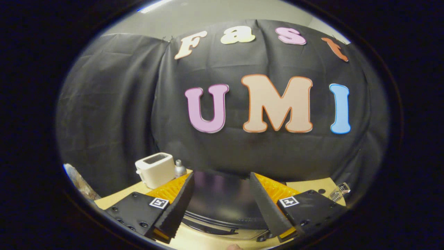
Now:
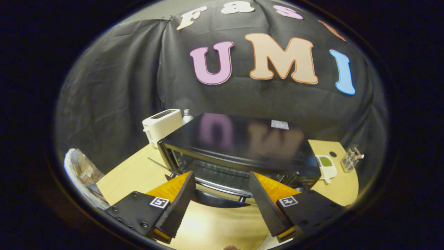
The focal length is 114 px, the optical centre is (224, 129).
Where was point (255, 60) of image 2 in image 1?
[250, 110]
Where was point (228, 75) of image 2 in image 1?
[221, 124]
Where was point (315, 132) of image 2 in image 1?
[305, 174]
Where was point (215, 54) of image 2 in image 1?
[209, 99]
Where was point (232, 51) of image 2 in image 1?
[227, 96]
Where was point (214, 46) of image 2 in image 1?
[209, 89]
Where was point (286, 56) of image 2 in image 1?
[282, 104]
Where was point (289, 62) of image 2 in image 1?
[284, 111]
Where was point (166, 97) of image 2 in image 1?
[159, 138]
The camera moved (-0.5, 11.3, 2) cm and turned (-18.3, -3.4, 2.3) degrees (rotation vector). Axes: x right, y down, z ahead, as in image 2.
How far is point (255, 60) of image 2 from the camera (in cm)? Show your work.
In image 1: (250, 110)
Lens distortion: too large to triangulate
Depth by eye ≈ 44.6 cm
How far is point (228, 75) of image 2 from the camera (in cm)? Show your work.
In image 1: (221, 124)
Lens distortion: too large to triangulate
Depth by eye ≈ 56.1 cm
